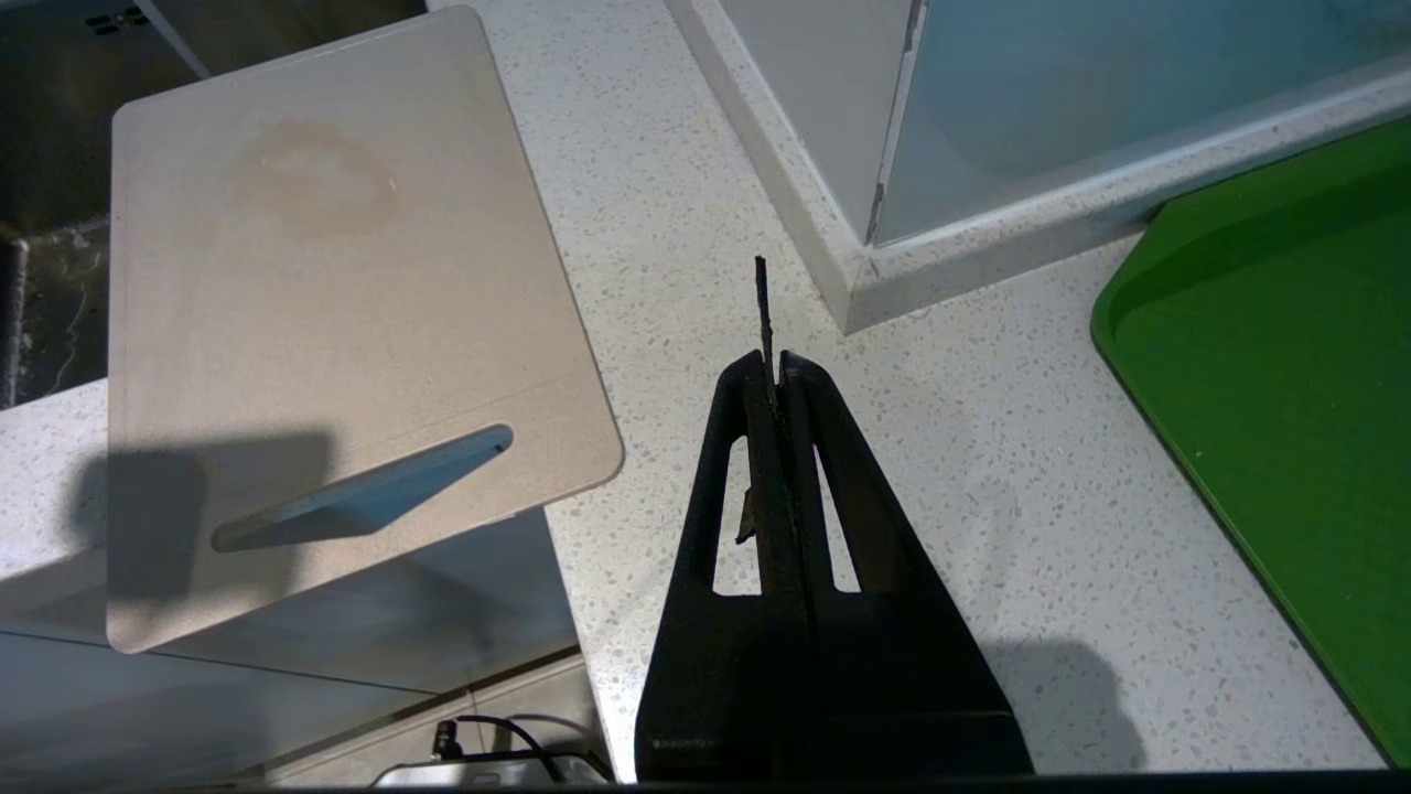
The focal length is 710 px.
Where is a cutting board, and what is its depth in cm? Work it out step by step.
Pixel: (359, 400)
Endpoints: (109, 386), (552, 238)
Apparent size = sqrt((552 - 109)^2 + (386 - 238)^2) = 467 px
Real size ≈ 24.7 cm
Distance = focal length * real size / apparent size = 710 * 24.7 / 467 = 37.6 cm
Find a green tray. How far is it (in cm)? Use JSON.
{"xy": [1251, 315], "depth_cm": 36.7}
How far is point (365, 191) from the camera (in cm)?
43.3
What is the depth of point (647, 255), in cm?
40.7
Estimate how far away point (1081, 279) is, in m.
0.385
